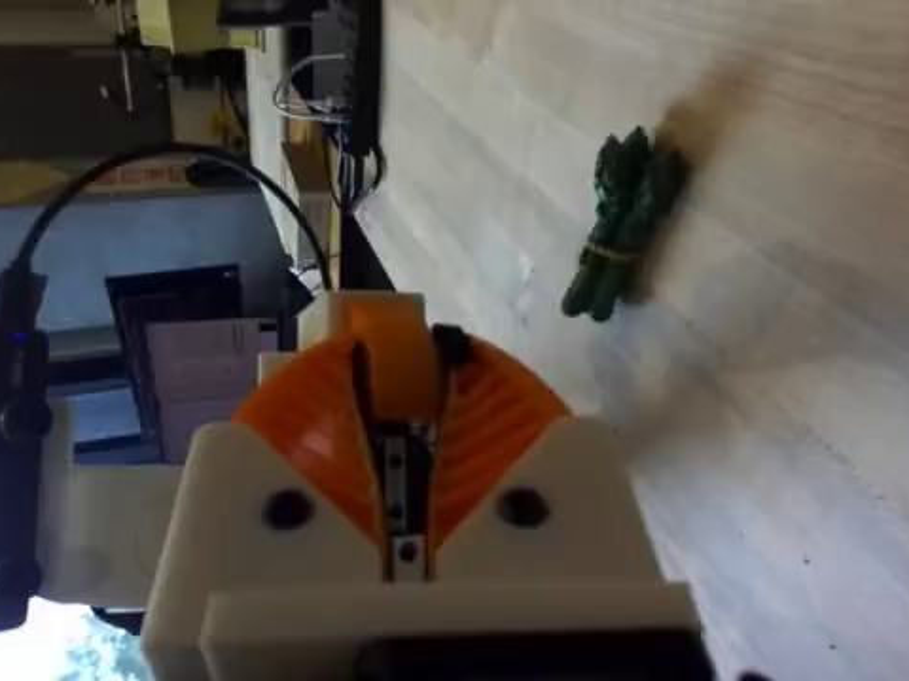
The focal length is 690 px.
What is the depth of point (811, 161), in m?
0.24
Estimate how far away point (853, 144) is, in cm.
22.4
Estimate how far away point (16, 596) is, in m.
0.27
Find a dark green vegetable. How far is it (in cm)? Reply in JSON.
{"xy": [622, 224], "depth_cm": 31.8}
